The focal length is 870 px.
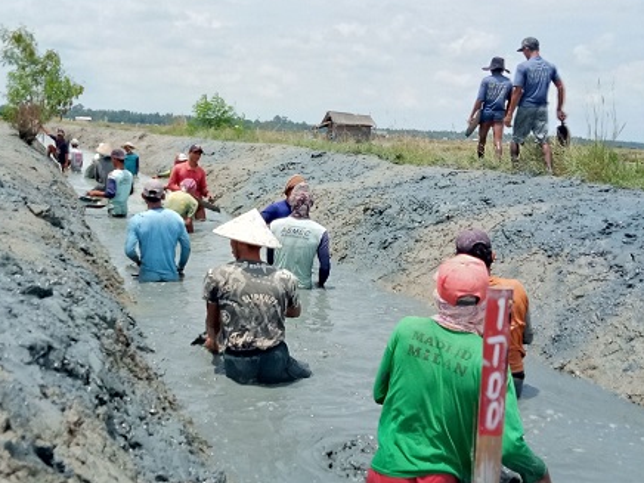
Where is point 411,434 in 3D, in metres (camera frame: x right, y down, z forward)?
(0.47, 1.02, 4.63)

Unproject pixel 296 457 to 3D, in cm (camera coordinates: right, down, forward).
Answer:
(-17, 139, 561)

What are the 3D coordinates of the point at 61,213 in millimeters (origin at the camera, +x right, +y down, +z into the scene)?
(-3509, -379, 11524)

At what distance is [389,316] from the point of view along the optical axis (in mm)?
9965

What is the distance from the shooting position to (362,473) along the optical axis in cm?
534

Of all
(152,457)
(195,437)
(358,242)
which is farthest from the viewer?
(358,242)

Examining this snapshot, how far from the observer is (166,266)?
10043mm

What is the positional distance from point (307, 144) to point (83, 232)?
14.0 meters

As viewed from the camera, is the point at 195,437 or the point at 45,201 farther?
the point at 45,201

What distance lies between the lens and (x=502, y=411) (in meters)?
3.08

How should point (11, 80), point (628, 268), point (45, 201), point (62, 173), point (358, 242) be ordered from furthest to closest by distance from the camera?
point (11, 80) → point (62, 173) → point (358, 242) → point (45, 201) → point (628, 268)

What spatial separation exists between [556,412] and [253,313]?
2481 mm

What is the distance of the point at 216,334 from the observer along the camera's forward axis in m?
6.89

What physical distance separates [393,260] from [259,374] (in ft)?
20.0

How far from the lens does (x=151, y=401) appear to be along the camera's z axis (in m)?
5.33

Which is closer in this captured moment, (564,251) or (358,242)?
(564,251)

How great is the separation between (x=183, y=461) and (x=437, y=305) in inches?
62.2

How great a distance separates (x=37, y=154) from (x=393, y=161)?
969 cm

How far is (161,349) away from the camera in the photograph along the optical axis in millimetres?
7739

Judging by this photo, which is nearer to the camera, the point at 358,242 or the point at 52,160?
the point at 358,242

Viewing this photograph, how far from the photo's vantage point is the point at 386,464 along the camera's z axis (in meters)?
4.73

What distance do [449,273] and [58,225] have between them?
6467 mm

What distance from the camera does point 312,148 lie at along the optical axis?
23.1m
